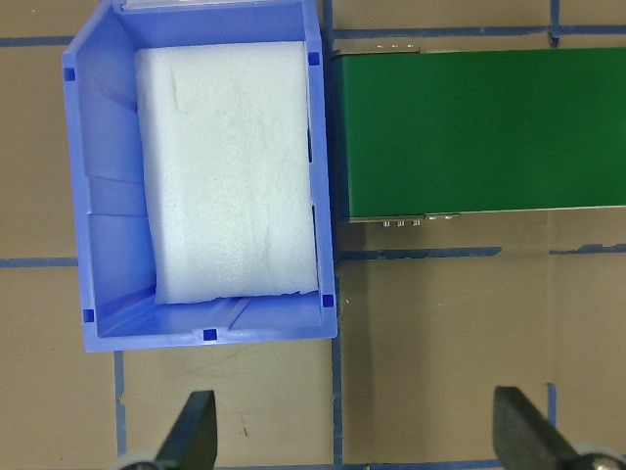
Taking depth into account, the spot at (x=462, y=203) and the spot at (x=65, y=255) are 420 millimeters apart.
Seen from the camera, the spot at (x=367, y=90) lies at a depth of 419 millimeters.
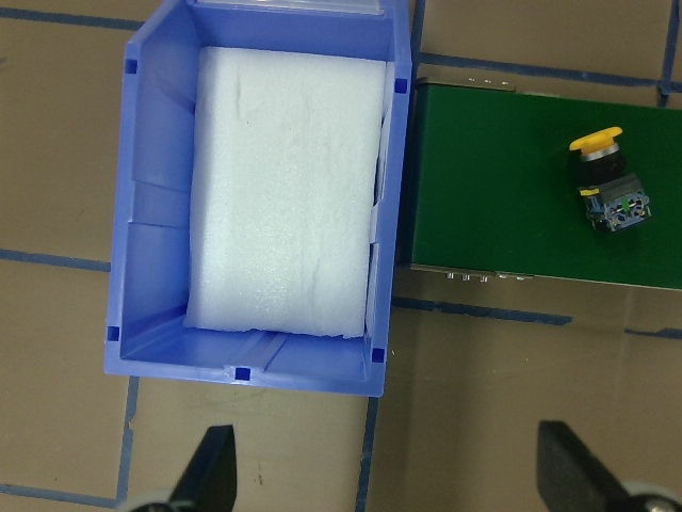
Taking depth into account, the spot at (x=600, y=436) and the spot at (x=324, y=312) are 303 millimeters apart.
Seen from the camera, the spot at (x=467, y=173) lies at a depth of 412 millimeters.
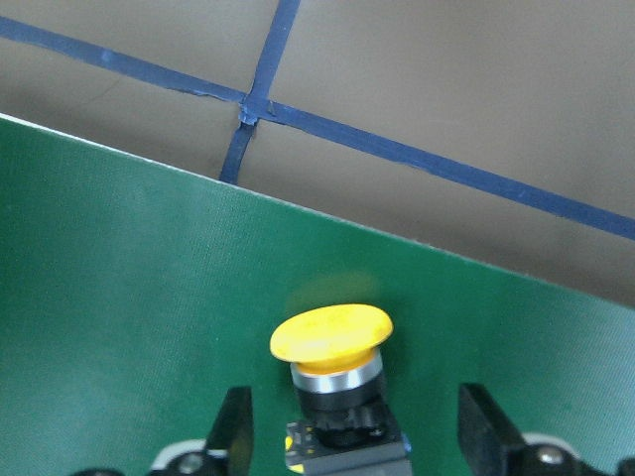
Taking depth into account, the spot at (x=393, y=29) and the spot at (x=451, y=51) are 32 millimeters apart.
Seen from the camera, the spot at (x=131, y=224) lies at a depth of 167 millimeters.
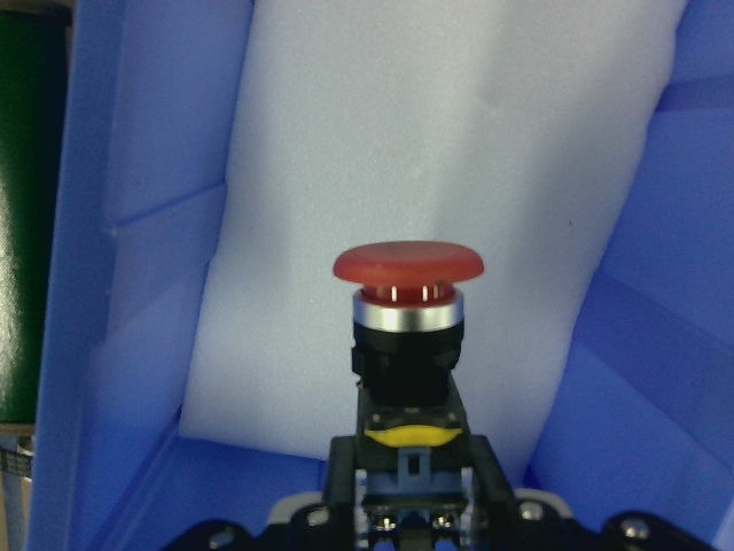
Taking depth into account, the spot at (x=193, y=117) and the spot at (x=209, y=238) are 61 millimeters apart.
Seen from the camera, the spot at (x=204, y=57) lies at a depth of 170 millimeters.
